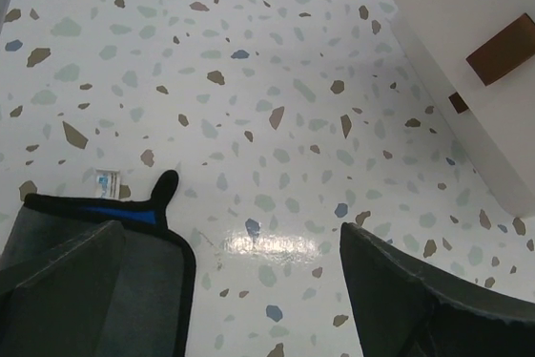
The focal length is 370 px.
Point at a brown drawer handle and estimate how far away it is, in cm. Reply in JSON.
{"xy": [507, 49], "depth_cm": 19.4}
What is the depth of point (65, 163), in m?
0.33
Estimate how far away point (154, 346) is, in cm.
29.1
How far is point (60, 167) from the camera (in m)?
0.33
